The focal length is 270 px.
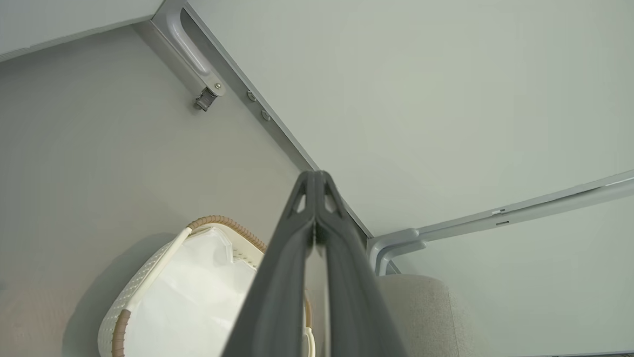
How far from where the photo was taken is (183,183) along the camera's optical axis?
1.759 ft

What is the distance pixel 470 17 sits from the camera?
0.504m

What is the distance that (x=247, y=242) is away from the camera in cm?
45.1

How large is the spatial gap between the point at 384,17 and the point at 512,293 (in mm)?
1086

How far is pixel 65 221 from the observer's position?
36.5 centimetres

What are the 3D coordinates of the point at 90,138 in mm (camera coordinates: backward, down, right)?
(-422, -68, -386)

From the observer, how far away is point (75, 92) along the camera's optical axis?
0.423 m

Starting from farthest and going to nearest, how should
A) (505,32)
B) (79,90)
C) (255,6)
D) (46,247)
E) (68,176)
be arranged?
(255,6)
(505,32)
(79,90)
(68,176)
(46,247)

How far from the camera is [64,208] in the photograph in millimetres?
368

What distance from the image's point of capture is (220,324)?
452 millimetres

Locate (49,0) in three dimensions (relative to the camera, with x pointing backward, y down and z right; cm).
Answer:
(-27.9, -21.6, -32.6)

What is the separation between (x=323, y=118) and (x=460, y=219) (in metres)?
0.540

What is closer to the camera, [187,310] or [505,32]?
[187,310]

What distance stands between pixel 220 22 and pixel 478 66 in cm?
60.0

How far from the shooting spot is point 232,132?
2.270ft

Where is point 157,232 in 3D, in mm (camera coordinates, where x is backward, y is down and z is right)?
(-465, 98, -285)

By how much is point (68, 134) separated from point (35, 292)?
23.7cm

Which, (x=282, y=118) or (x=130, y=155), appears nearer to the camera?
(x=130, y=155)

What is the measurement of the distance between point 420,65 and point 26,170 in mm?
731

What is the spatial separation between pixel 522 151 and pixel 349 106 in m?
0.442

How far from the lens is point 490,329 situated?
1.204m

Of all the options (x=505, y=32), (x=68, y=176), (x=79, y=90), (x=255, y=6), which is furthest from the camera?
(x=255, y=6)

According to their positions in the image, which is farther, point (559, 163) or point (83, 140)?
point (559, 163)
